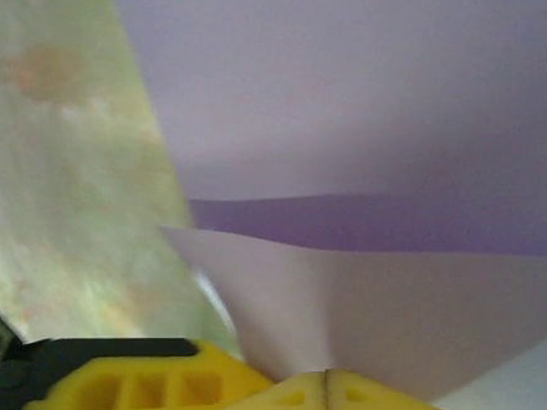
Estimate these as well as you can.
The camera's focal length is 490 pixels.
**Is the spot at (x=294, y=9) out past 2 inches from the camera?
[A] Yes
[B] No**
[A] Yes

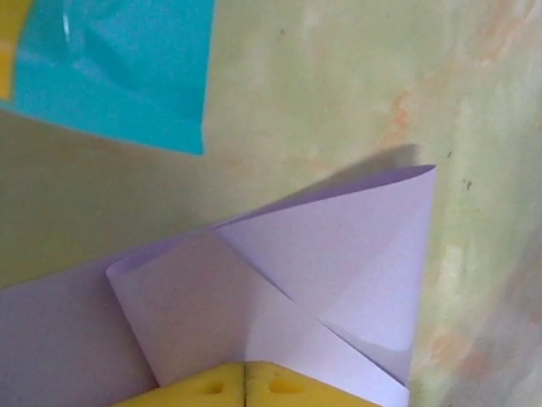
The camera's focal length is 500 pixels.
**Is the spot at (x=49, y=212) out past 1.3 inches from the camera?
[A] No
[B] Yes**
[B] Yes

